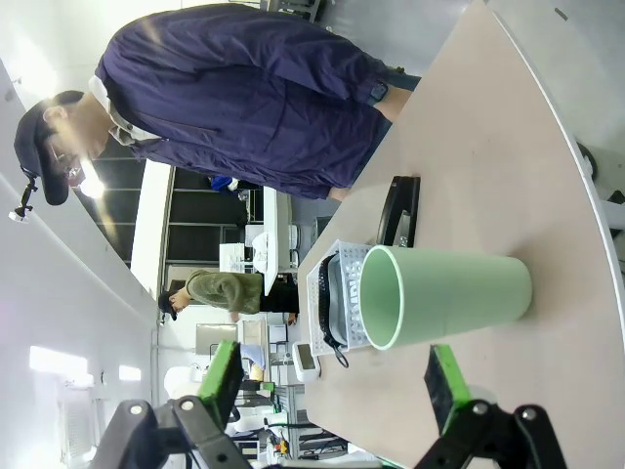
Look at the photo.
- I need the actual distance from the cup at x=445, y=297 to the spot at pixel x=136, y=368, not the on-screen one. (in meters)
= 4.64
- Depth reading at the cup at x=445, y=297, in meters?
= 0.26
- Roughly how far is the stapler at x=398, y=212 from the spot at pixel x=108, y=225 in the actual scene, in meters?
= 5.41
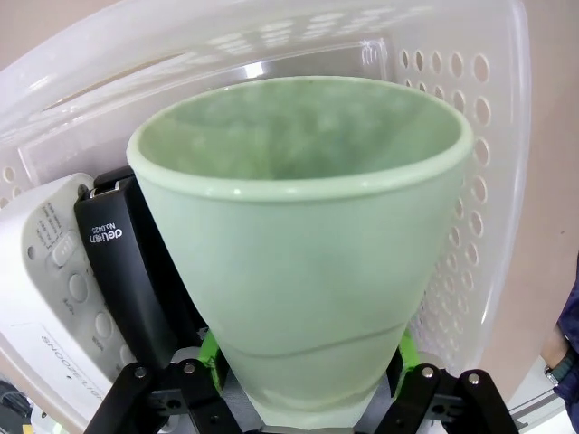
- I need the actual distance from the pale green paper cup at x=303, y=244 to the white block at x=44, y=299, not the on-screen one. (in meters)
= 0.10
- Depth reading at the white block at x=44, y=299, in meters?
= 0.09
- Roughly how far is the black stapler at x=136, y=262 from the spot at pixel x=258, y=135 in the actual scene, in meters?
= 0.07
